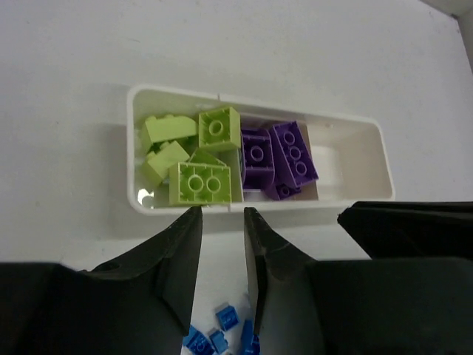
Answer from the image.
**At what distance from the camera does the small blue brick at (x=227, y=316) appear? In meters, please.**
0.254

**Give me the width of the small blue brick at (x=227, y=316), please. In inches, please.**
0.7

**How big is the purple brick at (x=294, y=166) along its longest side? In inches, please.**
2.5

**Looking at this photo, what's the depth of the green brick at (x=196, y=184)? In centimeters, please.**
23.0

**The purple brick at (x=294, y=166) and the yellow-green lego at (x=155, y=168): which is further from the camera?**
purple brick

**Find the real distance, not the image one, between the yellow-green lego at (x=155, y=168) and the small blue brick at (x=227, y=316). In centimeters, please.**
14.3

